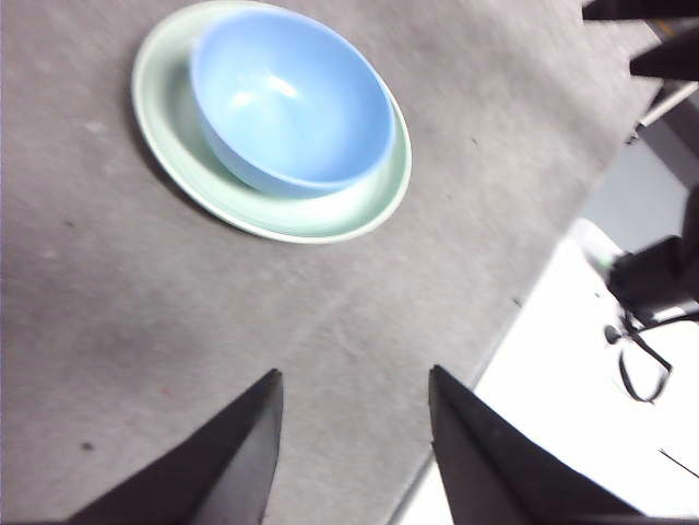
depth from camera for the bowl at <292, 101>
Answer in centimeters. Tell me briefly. Answer: Estimated at 38.9 centimeters.
Check if the plate at <329, 213> is closer to camera than the spot at <297, 415>. Return a boolean. Answer: False
Which has the lower depth value, the spot at <238, 107> or the spot at <577, 220>? Tell me briefly. Answer: The spot at <238, 107> is nearer the lens.
